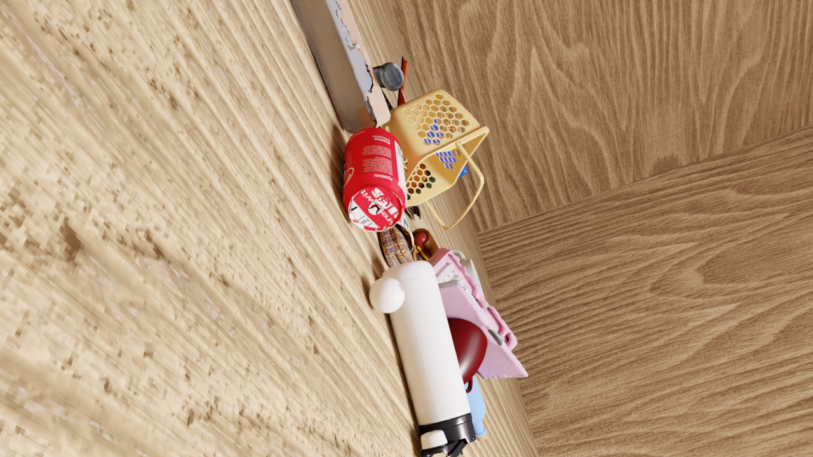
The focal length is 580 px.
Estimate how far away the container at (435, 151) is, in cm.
87.2
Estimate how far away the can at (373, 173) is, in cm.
71.2
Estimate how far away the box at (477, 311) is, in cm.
91.1
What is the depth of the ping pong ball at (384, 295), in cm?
65.2
